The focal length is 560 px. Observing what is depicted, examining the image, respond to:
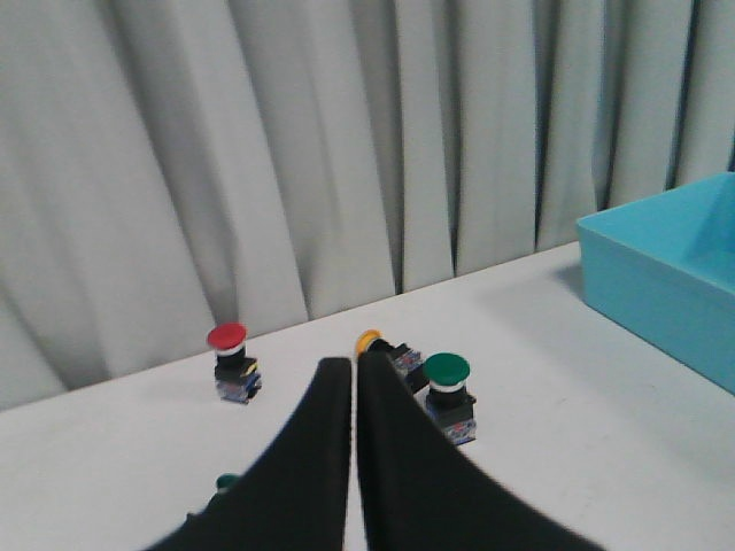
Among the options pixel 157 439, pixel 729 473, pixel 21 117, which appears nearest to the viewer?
pixel 729 473

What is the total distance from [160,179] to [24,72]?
14.0 centimetres

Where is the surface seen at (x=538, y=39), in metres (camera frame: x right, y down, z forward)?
(0.196, -0.243, 0.652)

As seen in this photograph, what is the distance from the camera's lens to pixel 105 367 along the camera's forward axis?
622 millimetres

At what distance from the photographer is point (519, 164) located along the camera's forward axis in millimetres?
690

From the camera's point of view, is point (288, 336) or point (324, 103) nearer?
point (324, 103)

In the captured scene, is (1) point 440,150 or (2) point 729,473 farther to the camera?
(1) point 440,150

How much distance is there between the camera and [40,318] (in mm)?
585

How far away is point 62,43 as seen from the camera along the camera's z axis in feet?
1.516

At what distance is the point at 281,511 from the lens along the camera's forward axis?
2.58 inches

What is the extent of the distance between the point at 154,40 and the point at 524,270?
19.39 inches

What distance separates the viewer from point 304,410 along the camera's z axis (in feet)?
0.301

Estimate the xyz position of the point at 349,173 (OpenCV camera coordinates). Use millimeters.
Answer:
(-20, -83, 611)

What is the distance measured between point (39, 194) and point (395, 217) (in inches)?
14.54

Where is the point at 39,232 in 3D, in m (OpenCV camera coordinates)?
(-0.314, -0.017, 0.543)

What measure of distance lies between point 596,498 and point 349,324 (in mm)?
325

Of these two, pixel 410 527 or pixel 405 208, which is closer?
pixel 410 527

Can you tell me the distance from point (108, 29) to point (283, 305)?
13.09 inches

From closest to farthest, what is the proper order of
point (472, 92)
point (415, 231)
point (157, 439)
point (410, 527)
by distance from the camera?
1. point (410, 527)
2. point (157, 439)
3. point (472, 92)
4. point (415, 231)

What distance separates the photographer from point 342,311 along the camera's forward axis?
0.687 metres

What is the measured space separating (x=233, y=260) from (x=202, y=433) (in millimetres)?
179

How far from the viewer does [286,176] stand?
61.9cm

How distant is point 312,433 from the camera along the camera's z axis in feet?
0.276
